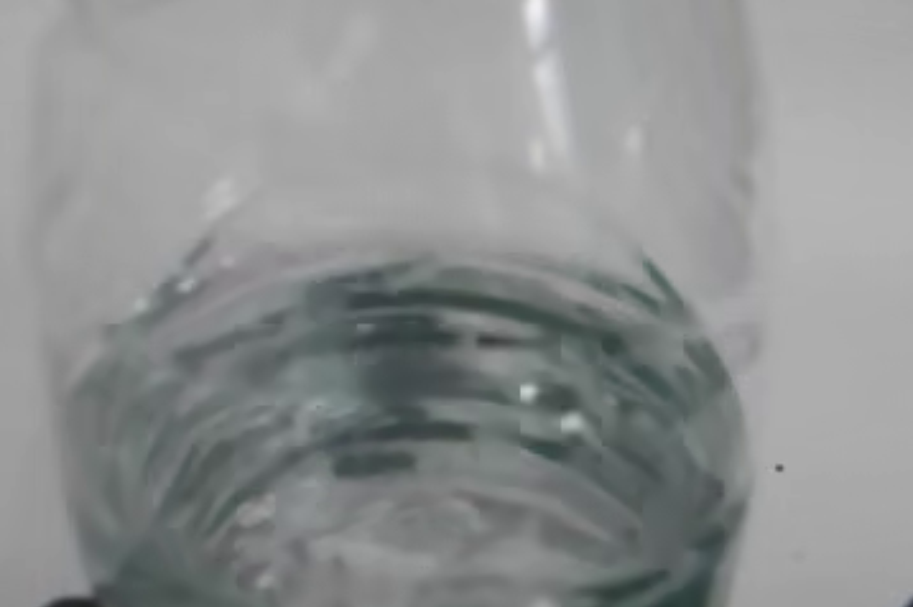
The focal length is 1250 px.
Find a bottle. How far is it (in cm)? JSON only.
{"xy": [391, 223], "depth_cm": 30.9}
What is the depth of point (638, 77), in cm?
38.0
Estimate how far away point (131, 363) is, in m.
0.26
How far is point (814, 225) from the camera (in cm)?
31.3
